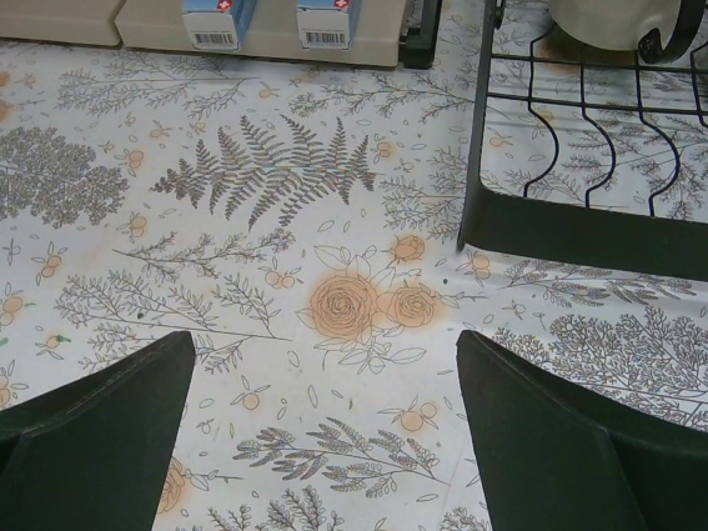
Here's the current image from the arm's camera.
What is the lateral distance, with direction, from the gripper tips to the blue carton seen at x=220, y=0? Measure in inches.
left by 2.9 in
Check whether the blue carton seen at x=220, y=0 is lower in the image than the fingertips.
nope
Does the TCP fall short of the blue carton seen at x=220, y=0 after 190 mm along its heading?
yep
